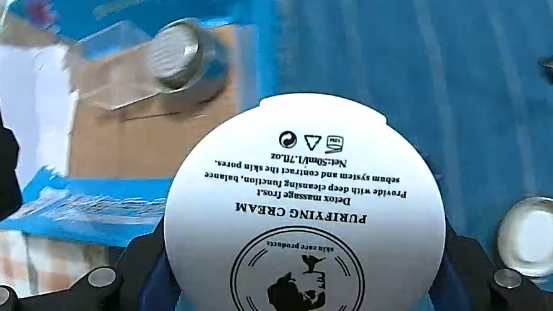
(1) Looking at the picture, what's the actual width of the small printed can at <189, 66>? Reply in plain English.
Solution: The physical width of the small printed can at <189, 66> comes out to 67 mm.
(2) Tell me: the plaid cloth at <29, 264> or the small printed can at <189, 66>, which is nearer the camera? Reply in plain English.
Solution: Of the plaid cloth at <29, 264> and the small printed can at <189, 66>, the one in front from the camera's view is the small printed can.
